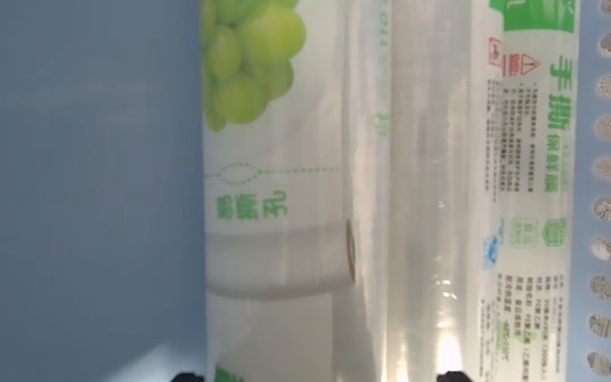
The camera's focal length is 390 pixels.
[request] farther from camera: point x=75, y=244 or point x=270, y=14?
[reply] I think point x=75, y=244.
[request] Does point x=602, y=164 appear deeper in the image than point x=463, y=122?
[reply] Yes
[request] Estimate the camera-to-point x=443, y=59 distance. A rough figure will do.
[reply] Point x=443, y=59 sits about 10 cm away.
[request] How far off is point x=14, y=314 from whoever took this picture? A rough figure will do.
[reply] The camera is 9 cm from point x=14, y=314.
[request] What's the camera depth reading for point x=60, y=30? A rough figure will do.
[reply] It's about 9 cm away.
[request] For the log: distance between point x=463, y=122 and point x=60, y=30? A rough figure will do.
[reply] About 10 cm, straight-line.
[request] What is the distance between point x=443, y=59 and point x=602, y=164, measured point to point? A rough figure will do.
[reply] ~10 cm
